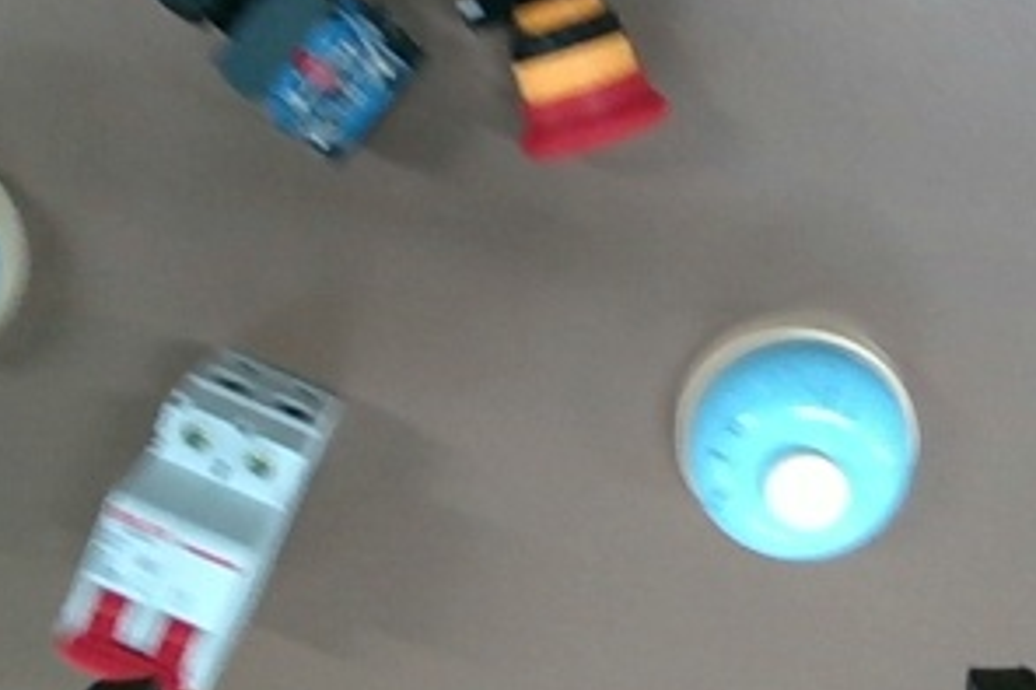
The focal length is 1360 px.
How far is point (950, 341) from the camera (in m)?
0.370
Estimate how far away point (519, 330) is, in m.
0.372
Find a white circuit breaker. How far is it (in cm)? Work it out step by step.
Position in the image: (194, 530)
Edge pixels: (117, 491), (271, 559)
Apparent span = sqrt((271 - 117)^2 + (559 - 491)^2) = 168 px
Real span ≈ 4.0 cm
Distance = focal length * real span / apparent span = 1360 * 4.0 / 168 = 32.4 cm
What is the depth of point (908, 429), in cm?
35.3
